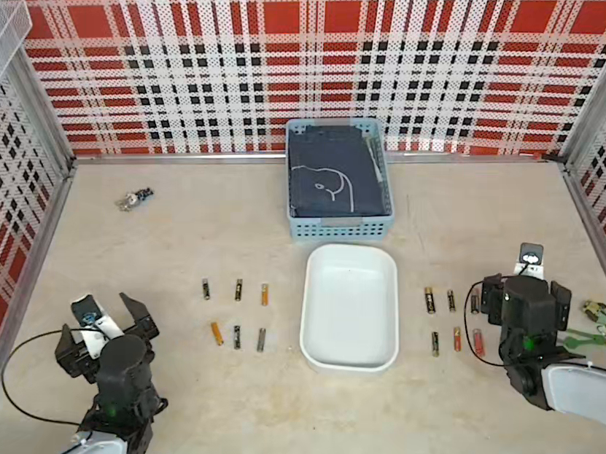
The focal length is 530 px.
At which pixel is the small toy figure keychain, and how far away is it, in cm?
(125, 203), 113.0 cm
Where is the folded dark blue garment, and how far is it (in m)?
(335, 170), 1.097 m
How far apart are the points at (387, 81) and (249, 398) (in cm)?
70.4
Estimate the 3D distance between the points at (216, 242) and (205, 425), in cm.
36.2
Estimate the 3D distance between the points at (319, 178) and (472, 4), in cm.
43.5
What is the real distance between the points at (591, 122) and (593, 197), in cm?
16.9
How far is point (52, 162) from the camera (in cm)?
122.9
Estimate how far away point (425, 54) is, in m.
1.086
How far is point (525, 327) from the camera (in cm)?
71.0
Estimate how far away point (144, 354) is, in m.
0.672
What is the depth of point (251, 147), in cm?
128.2
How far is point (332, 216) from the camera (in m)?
1.015
